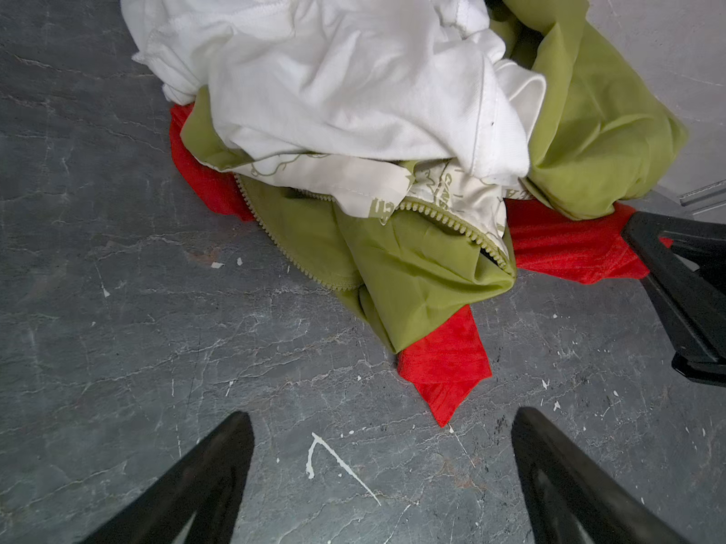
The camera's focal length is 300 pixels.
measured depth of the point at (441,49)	0.148 meters.
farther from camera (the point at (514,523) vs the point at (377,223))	The point at (514,523).
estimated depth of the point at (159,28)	0.183 meters.
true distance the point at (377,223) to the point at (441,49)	0.088 meters.
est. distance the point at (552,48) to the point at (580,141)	0.052 meters.
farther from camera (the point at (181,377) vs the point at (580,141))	The point at (181,377).
